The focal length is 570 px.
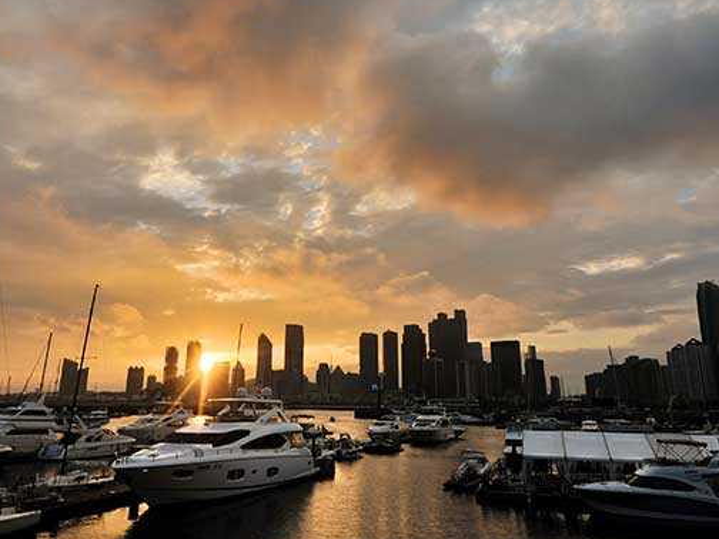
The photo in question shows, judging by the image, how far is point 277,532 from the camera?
34.2 meters

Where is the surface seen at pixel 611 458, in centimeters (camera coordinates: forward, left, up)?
(4200, -1751, -1328)

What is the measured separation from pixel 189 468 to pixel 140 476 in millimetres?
3138

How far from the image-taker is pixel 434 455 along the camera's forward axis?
8240 cm

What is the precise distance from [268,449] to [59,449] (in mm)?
32272

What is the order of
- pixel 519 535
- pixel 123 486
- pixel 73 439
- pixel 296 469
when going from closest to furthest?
pixel 519 535
pixel 123 486
pixel 296 469
pixel 73 439

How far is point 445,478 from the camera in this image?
57.9 meters

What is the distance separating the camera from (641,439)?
149ft

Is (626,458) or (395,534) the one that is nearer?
(395,534)

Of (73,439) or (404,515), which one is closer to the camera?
(404,515)

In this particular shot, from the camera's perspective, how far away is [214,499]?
39.2 m

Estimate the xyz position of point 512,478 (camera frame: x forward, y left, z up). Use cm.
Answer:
(4881, -1240, -1716)

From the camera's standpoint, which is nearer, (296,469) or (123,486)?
(123,486)

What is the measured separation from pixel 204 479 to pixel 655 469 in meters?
28.5

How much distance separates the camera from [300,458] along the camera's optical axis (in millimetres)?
50161

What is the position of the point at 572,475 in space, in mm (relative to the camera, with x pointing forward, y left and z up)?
(44899, -15846, -15496)

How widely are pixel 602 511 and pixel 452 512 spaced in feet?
31.6

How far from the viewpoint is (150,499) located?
3645 cm

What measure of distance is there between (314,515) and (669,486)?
2197 cm

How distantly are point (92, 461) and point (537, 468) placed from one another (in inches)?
1794

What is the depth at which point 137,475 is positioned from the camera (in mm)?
35353

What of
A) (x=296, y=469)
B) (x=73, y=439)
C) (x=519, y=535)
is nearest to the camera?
(x=519, y=535)

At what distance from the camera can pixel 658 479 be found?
35.9 metres
